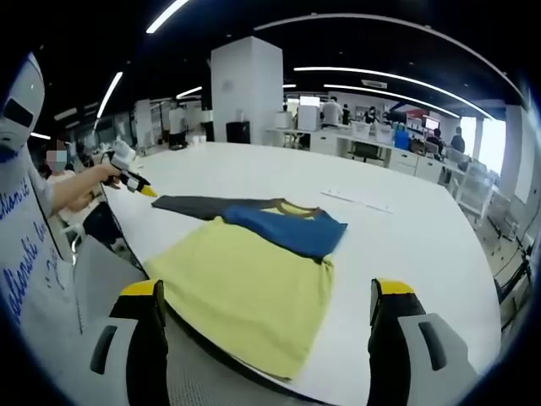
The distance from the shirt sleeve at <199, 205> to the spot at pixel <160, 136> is 21.4 feet.
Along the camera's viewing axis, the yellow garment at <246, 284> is 1.0 feet out.
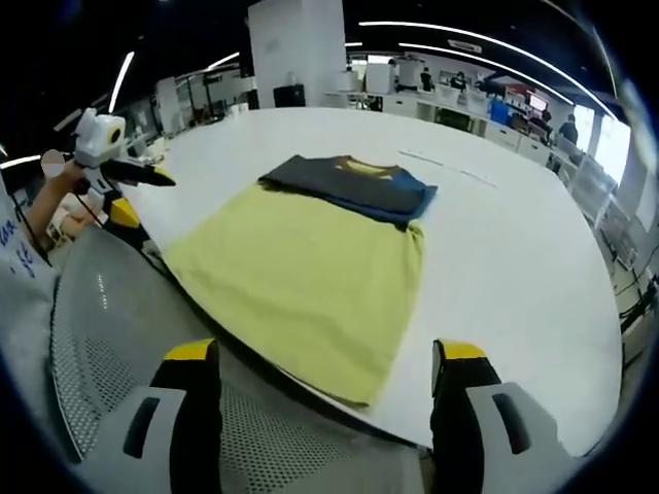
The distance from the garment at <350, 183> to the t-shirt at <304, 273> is 0.7 feet.
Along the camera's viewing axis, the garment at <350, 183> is 1.3 feet out.
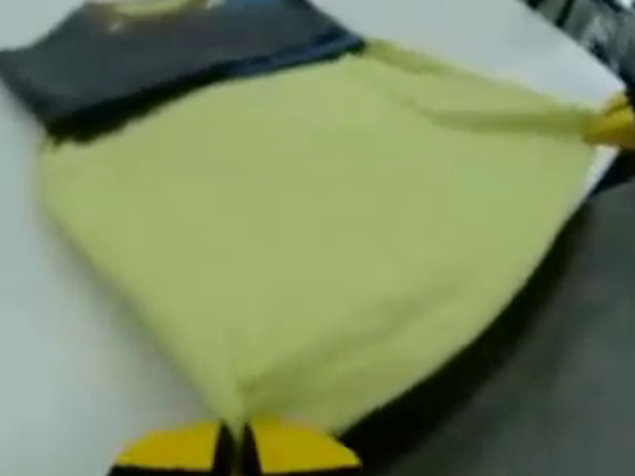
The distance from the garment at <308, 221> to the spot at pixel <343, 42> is 0.8 feet.
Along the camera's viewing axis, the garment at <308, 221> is 0.8 feet out.
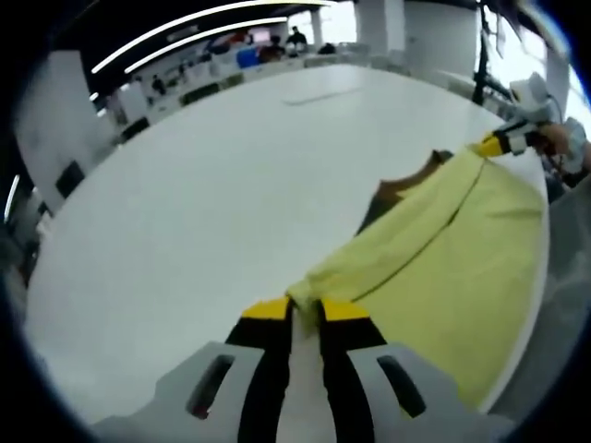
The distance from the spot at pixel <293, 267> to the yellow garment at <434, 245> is 0.4 feet.
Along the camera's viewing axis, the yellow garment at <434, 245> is 0.4 feet out.
